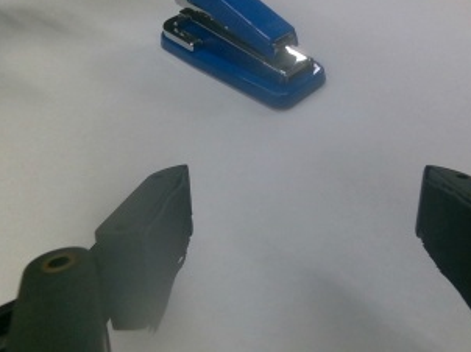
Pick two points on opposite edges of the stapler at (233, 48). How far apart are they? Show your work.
Real size ≈ 5.5 cm
Opposite edges: (218, 77), (260, 2)
Size in pixels = √((260 − 218)² + (77 − 2)²) = 86 px
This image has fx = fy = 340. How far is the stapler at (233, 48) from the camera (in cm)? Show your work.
Depth = focal length × real size / size in pixels = 340 × 5.5 / 86 = 21.7 cm
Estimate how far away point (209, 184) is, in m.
0.176
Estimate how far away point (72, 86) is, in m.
0.236
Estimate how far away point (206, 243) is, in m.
0.154
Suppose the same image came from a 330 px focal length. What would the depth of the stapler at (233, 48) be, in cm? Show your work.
Depth = focal length × real size / size in pixels = 330 × 5.5 / 86 = 21.1 cm
